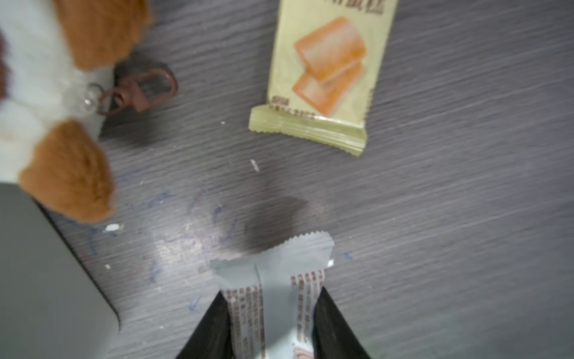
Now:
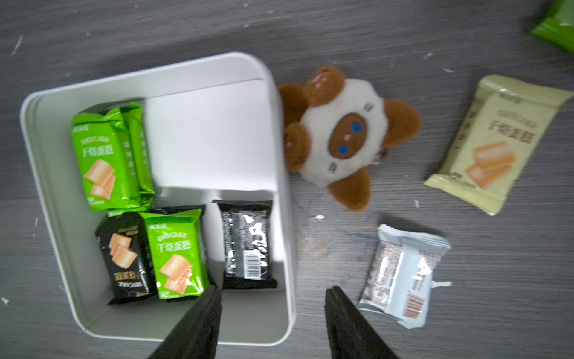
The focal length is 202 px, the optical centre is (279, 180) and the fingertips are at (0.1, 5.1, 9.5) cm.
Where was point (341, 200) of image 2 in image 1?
[61, 208]
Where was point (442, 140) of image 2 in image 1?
[261, 44]
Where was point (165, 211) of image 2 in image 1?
out of view
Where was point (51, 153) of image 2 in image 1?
out of view
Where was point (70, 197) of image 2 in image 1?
out of view
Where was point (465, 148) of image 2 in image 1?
[280, 45]
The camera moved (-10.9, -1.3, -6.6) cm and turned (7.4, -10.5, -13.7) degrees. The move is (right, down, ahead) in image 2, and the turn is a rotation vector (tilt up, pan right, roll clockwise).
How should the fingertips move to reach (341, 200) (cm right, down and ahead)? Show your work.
Same point in image 1: (61, 208)
Lens distortion: small
With the camera's turn undone = (61, 208) rotated by (-7.4, 10.5, 13.7) degrees = (124, 187)
Shift in x = 124 - 341 = -217 px
Pixels from centre = 124 - 279 = -155 px
Depth = (focal length · move right - pixels from centre · move ahead) / shift = (202 · (-10.9) - (-155) · (-6.6)) / (-217) = (-2201.8 - 1023) / (-217) = -3224.8 / (-217) = 14.9 cm
Right of the camera = (x - centre x) · depth / focal length = (341 - 279) · 14.9 / 202 = 4.6 cm
Down from the camera = (y - centre y) · depth / focal length = (200 - 180) · 14.9 / 202 = 1.5 cm
Offset = (right, down, depth) - fingertips = (4.6, 1.5, 14.9) - (0.1, 5.1, 9.5) = (4.5, -3.6, 5.4) cm
Between the fingers? no
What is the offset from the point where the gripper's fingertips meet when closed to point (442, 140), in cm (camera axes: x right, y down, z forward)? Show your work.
Same point in image 1: (261, 44)
Lens distortion: small
With the camera's turn undone = (261, 44) rotated by (-7.4, 10.5, 13.7) degrees = (326, 81)
Shift in x = 326 - 442 = -116 px
Pixels from centre = 326 - 279 = 47 px
Depth = (focal length · move right - pixels from centre · move ahead) / shift = (202 · (-10.9) - 47 · (-6.6)) / (-116) = (-2201.8 - (-310.2)) / (-116) = -1891.6 / (-116) = 16.3 cm
Right of the camera ≈ 13.3 cm
Down from the camera ≈ -3.0 cm
Offset = (right, down, depth) - fingertips = (13.3, -3.0, 16.3) - (0.1, 5.1, 9.5) = (13.2, -8.1, 6.8) cm
Between the fingers? no
